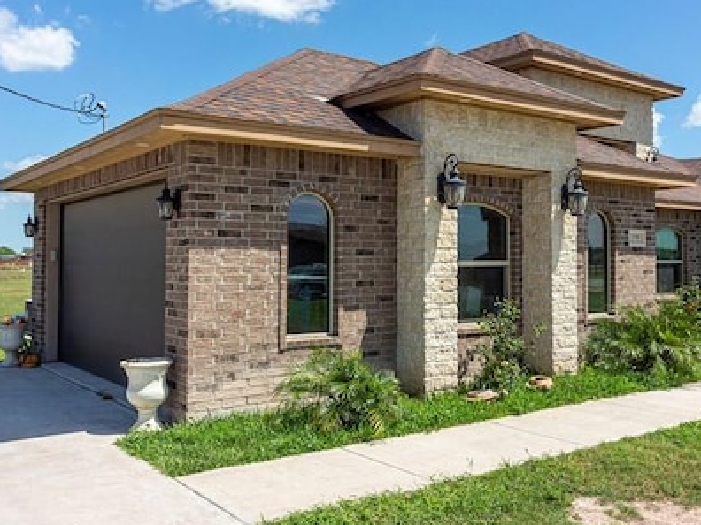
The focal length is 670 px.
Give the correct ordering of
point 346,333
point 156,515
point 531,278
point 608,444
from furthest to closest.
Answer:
point 531,278, point 346,333, point 608,444, point 156,515

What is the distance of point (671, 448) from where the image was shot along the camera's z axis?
21.8 ft

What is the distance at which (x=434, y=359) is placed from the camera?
8.25 metres

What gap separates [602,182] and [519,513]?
7.92 m

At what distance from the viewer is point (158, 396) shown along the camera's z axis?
7010 millimetres

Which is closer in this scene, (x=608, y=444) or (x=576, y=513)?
(x=576, y=513)

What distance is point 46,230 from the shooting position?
1228 cm

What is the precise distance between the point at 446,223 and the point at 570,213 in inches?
93.5

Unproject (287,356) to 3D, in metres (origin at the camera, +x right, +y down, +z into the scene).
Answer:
(-0.72, 1.07, 7.76)

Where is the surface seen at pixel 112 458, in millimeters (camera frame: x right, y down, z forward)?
(-2172, 1785, 6269)

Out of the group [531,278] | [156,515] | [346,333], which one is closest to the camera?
[156,515]

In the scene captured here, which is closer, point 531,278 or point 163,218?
point 163,218

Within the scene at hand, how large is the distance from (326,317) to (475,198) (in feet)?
9.29

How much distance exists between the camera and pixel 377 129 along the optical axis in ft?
27.0

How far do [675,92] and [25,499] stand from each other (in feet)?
50.8

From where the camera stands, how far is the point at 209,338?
7.17 meters

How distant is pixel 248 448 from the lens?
6389 mm

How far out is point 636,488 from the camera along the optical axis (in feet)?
18.1

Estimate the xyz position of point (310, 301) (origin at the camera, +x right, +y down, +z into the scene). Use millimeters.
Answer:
(-476, 460, 8071)

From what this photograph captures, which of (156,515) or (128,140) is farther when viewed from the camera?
(128,140)

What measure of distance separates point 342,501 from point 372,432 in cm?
187

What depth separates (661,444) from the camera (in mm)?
6754

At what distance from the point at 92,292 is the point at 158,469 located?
573 cm
